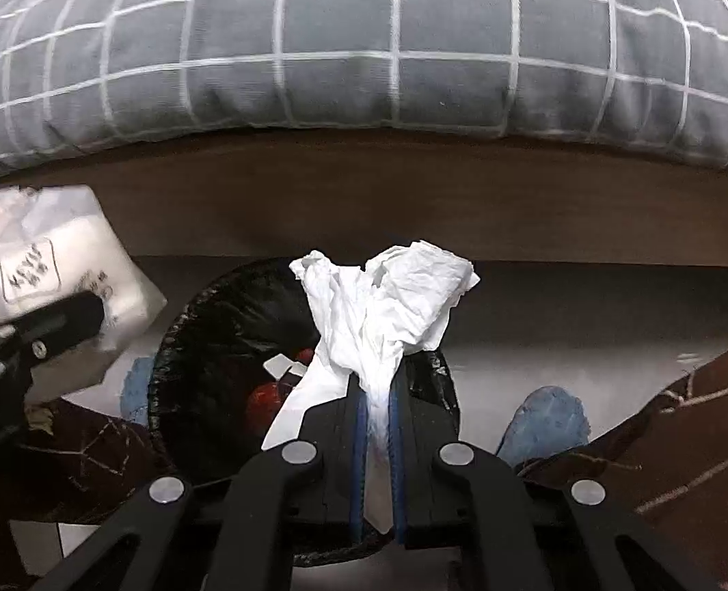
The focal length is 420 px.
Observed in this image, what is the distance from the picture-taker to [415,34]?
0.475ft

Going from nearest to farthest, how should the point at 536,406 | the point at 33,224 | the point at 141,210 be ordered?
the point at 33,224 → the point at 141,210 → the point at 536,406

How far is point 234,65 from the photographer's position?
158mm

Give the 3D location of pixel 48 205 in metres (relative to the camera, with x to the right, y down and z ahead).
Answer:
(-0.141, -0.037, 0.146)

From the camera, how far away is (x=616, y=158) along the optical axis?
8.13 inches

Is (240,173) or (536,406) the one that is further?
(536,406)

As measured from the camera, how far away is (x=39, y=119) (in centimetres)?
17.6

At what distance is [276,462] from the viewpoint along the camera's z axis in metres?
0.077

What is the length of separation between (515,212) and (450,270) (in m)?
0.195

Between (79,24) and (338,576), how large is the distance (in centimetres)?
68.2

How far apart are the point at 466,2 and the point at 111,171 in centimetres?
24.8

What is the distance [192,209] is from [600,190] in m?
0.298

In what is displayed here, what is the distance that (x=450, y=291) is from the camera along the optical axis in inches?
4.49

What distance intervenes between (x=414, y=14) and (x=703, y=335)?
71.9 centimetres

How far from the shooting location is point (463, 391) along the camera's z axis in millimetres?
572

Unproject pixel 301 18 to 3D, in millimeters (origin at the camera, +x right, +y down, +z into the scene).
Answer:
(-27, -114, 146)

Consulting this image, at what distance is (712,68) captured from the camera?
0.130 meters

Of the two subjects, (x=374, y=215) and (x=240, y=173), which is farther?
(x=374, y=215)

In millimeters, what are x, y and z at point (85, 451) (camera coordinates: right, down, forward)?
(-297, 171, 355)

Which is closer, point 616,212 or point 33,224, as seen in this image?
point 33,224

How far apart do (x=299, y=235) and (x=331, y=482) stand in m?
0.286

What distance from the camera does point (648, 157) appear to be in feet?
0.663

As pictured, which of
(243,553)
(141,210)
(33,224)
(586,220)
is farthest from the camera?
(141,210)
